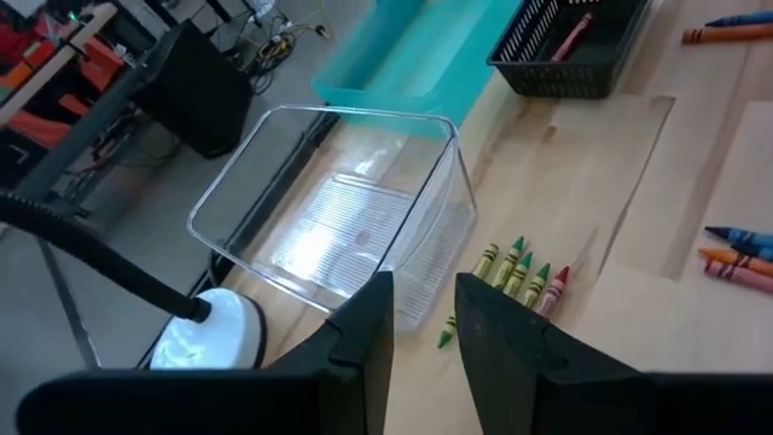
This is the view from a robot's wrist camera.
If a lamp at the camera lit two equally pale objects, which would get less light, the red crayon at column 573, row 38 or the longer blue crayon at column 733, row 235?
[A] the longer blue crayon
[B] the red crayon
B
Sweeping the red crayon at column 573, row 38 away from the longer blue crayon at column 733, row 235 means moving it which way in the image, right or left?
[A] right
[B] left
B
If you covered the left half of this photo with your hand, would most of the longer blue crayon at column 733, row 235 still be visible?
[A] yes
[B] no
A
Seen from the wrist camera, if the arm fetches the red crayon at column 573, row 38 and brings it back to the gripper's starting point, is the trip out a move to the left?
[A] no
[B] yes
A
